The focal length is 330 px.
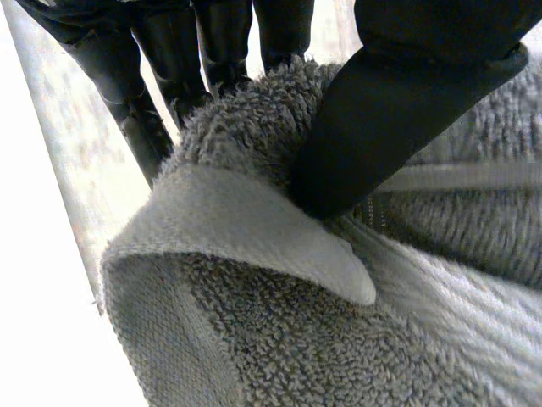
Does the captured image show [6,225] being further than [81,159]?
No

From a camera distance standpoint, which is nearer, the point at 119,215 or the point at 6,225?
the point at 6,225

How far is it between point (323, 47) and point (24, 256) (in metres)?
0.603

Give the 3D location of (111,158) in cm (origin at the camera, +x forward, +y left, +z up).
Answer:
(59.9, 29.0, 8.7)

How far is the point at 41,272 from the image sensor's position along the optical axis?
50.3 cm

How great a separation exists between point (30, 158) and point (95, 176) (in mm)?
100

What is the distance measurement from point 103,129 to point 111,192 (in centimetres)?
11.3

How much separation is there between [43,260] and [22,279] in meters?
0.046

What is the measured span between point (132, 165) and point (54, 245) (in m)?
0.185

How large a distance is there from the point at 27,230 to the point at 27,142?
157 millimetres

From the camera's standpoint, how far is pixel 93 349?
0.512m

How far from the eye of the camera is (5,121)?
520mm

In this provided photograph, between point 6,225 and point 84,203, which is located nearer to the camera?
point 6,225

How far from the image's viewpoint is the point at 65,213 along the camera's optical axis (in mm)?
594

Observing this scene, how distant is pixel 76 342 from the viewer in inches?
20.76

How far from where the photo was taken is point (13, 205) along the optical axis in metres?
0.495

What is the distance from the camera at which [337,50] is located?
2.024 feet

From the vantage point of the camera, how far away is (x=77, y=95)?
1.880ft

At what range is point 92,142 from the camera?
0.589m

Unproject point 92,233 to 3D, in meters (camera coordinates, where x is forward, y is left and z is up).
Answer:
(0.617, 0.334, -0.051)

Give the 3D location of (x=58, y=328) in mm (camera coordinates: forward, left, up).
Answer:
(499, 324, -185)
